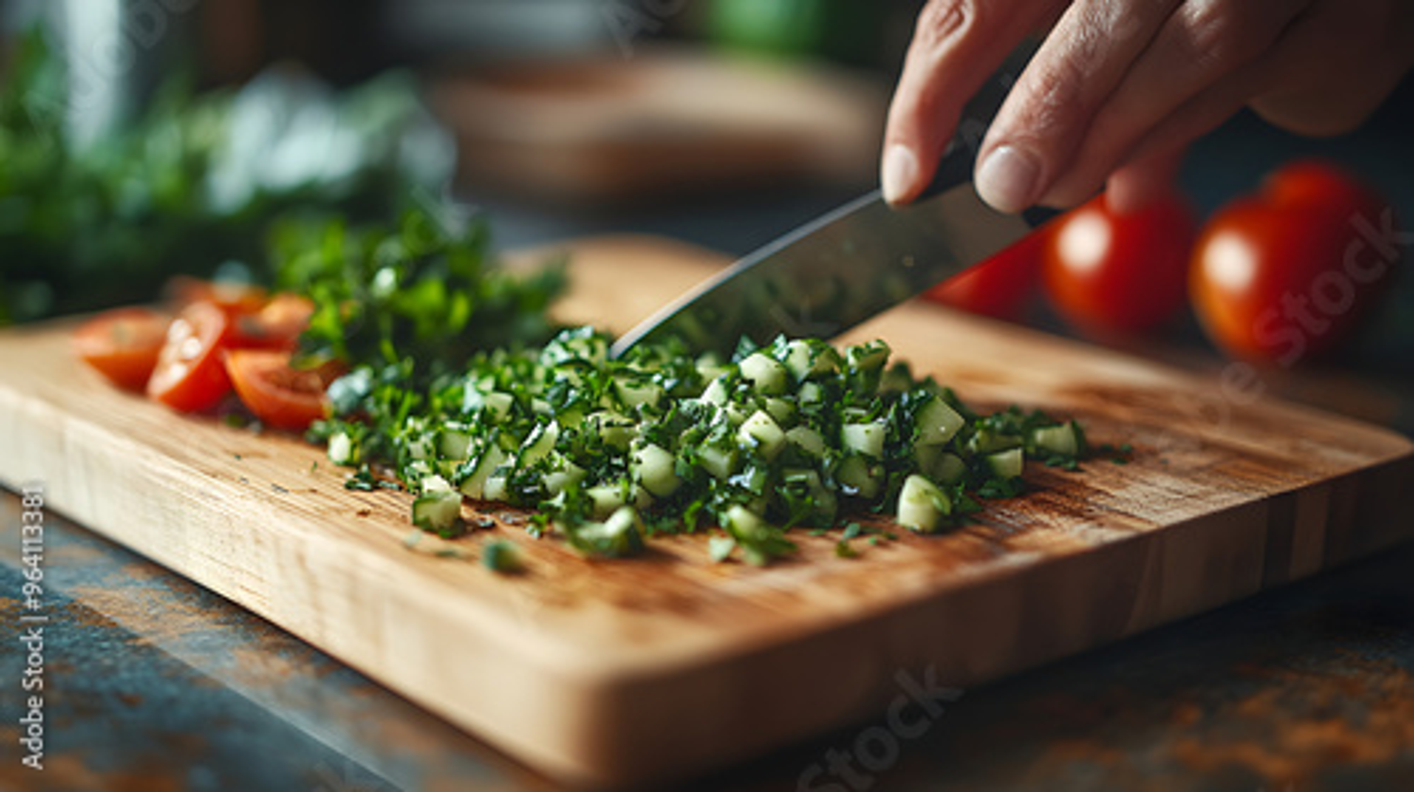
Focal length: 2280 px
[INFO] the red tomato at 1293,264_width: 65 millimetres.
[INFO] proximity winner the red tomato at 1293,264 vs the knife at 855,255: The knife.
